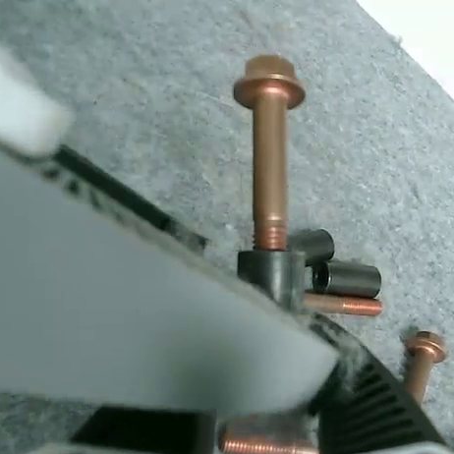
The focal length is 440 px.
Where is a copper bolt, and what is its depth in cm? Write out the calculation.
Position in the image: (268, 88)
Opposite edges: (269, 55), (269, 249)
Size in pixels = 249 - 55 = 194 px
Real size ≈ 4.9 cm
Depth = focal length · real size / size in pixels = 440 · 4.9 / 194 = 11.1 cm
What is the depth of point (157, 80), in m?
0.261
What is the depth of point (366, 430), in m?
0.084
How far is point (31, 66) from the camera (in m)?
0.224
